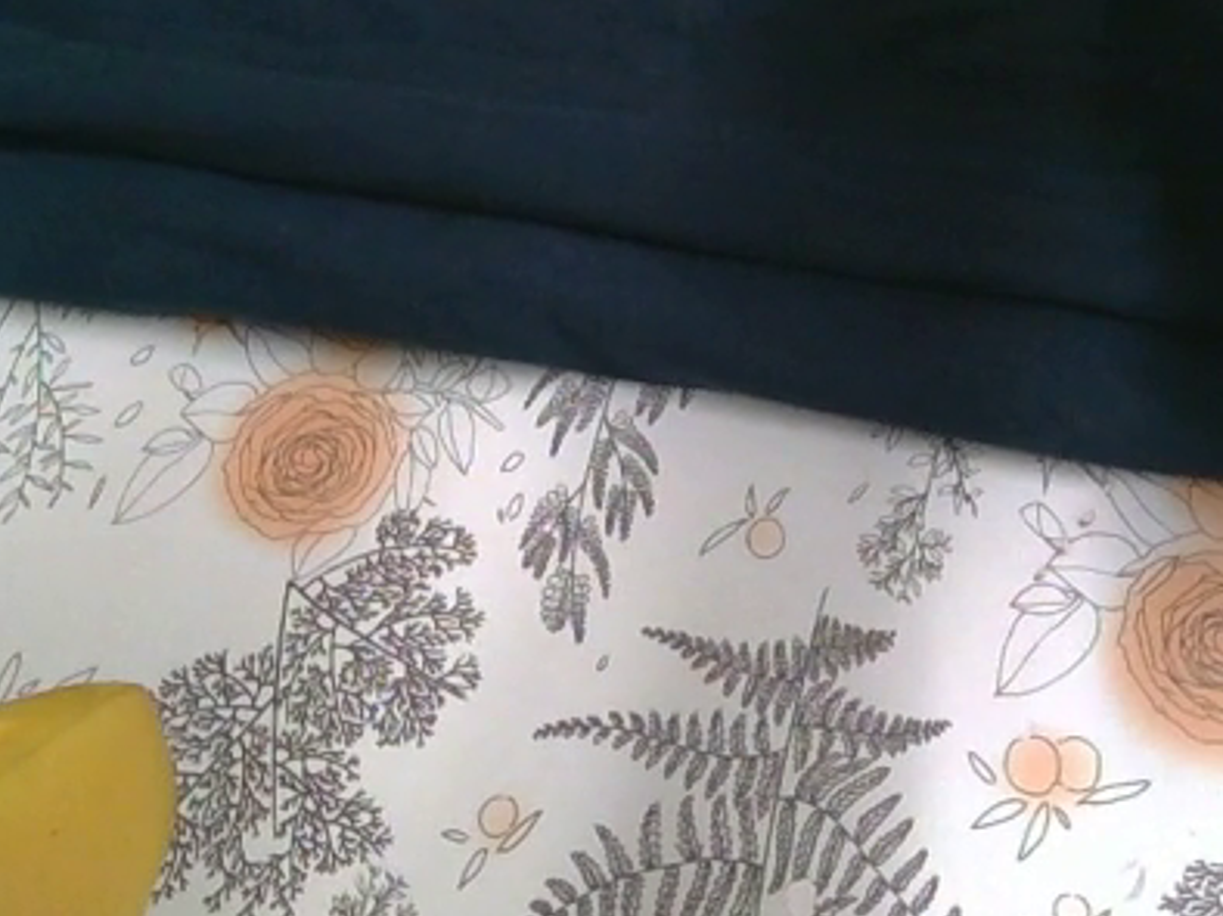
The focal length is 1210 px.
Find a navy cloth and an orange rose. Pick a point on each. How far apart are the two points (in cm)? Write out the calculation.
Navy cloth: at (957, 166), depth ≈ 28.1 cm
Orange rose: at (315, 451), depth ≈ 26.8 cm
Difference across the image ≈ 15.9 cm
Depth difference = 28.1 − 26.8 = 1.3 cm
Distance = √(difference across the image² + depth difference²) = √(15.9² + 1.3²) = 16.0 cm
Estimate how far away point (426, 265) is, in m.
0.281
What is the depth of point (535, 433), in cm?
26.5
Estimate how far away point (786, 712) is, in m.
0.230
